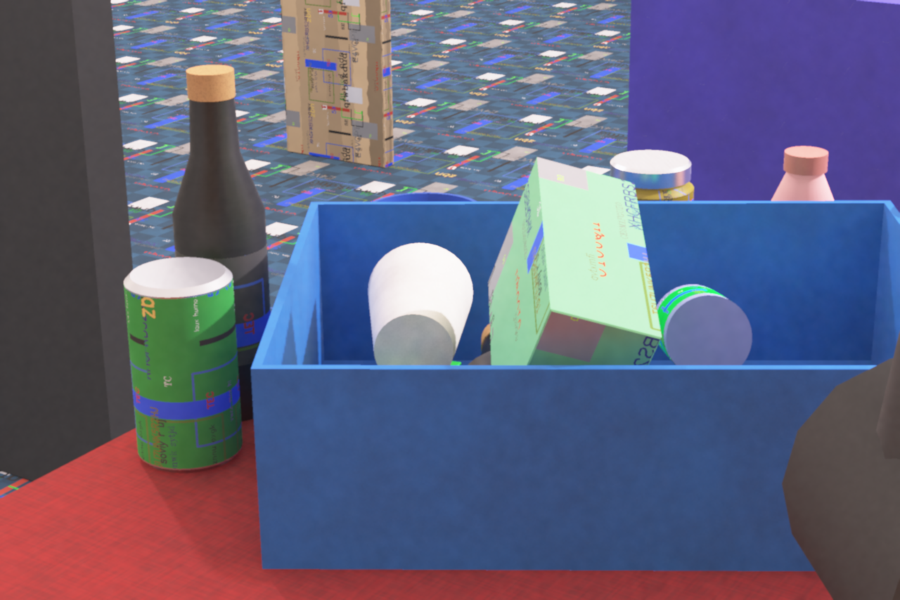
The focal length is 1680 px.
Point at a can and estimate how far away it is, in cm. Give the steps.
Pixel: (183, 364)
Endpoints: (176, 258), (194, 472)
Size in pixels = √((194 − 176)² + (472 − 258)²) = 215 px
Physical size ≈ 13.3 cm
Depth = focal length × physical size / size in pixels = 1680 × 13.3 / 215 = 103.9 cm
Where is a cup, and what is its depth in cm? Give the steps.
Pixel: (418, 305)
Endpoints: (369, 304), (470, 304)
Size in pixels = 470 − 369 = 101 px
Physical size ≈ 6.8 cm
Depth = focal length × physical size / size in pixels = 1680 × 6.8 / 101 = 113.1 cm
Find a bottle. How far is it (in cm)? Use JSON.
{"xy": [702, 327], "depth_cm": 102.9}
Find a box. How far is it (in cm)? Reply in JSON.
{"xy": [573, 275], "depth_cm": 91.3}
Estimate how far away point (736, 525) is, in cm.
91.0
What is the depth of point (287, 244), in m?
3.438
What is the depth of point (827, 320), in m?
1.181
